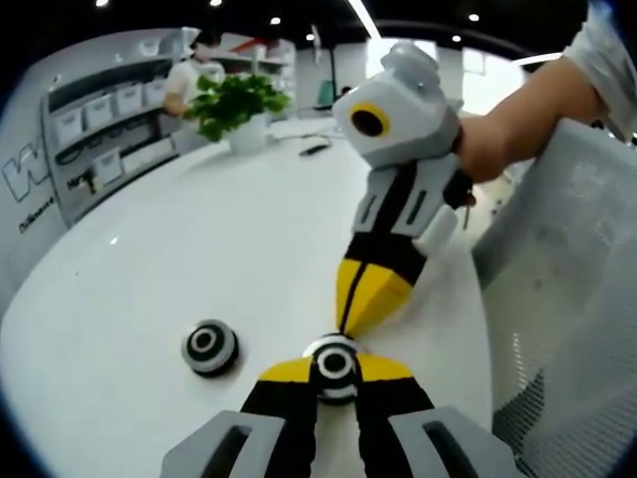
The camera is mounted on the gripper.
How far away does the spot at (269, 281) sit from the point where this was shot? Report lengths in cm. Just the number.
20.6

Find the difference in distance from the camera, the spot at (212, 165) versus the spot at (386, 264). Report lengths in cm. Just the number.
52.9

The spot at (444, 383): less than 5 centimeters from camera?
No.

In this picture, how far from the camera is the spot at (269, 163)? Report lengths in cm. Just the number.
55.8

